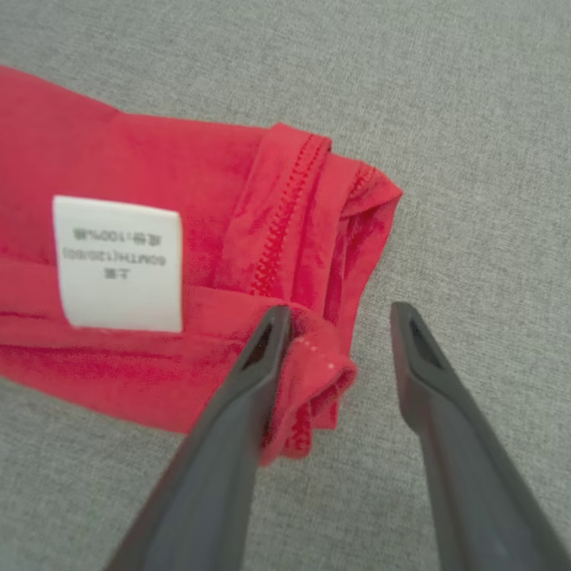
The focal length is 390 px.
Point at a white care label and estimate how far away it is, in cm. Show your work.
Location: (119, 264)
Opposite edges: (58, 264), (181, 264)
Size in pixels = 181 - 58 = 123 px
Actual size ≈ 2.7 cm
Distance = focal length × actual size / size in pixels = 390 × 2.7 / 123 = 8.6 cm
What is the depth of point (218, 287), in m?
0.125
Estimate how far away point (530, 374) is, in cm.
13.9
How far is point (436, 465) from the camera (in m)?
0.066
